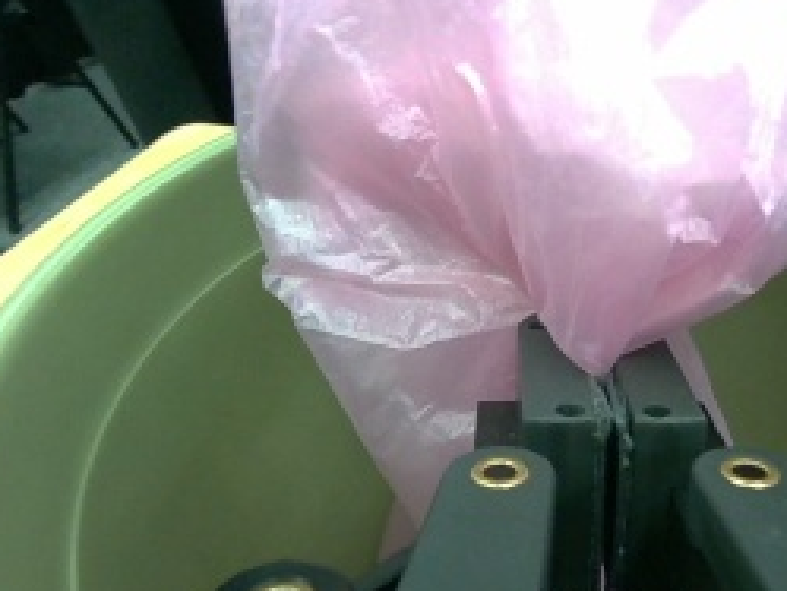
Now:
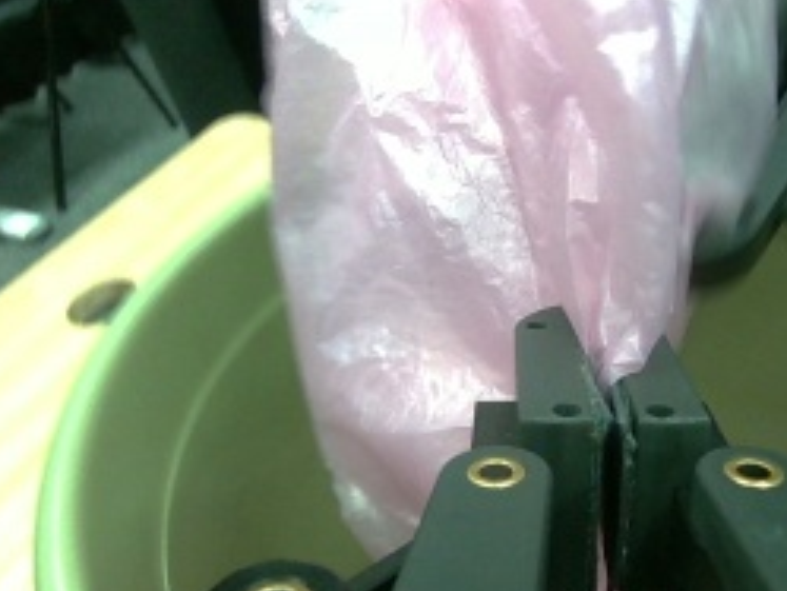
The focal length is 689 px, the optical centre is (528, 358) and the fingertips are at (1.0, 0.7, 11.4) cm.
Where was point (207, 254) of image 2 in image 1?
[134, 220]
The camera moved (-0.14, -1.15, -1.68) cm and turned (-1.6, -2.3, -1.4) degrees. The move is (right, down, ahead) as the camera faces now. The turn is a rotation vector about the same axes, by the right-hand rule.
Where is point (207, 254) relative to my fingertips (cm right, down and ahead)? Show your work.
Same point in image 1: (134, 220)
Lens distortion: small
Corrected for the turn = (134, 220) rotated by (1.6, 2.3, 1.4) degrees = (171, 194)
Shift in y = 194 − 254 = -60 px
Pixels from centre = 194 − 358 = -164 px
Depth = (focal length × move down − pixels from centre × move ahead) / shift = (689 × (-1.15) − (-164) × (-1.68)) / (-60) = (-792.35 − 275.52) / (-60) = -1067.87 / (-60) = 17.8 cm
Right of the camera = (x − centre x) × depth / focal length = (207 − 528) × 17.8 / 689 = -8.3 cm
Down from the camera = (y − centre y) × depth / focal length = (254 − 358) × 17.8 / 689 = -2.7 cm
Offset = (right, down, depth) − fingertips = (-8.3, -2.7, 17.8) − (1.0, 0.7, 11.4) = (-9.3, -3.4, 6.4) cm
Between the fingers? no
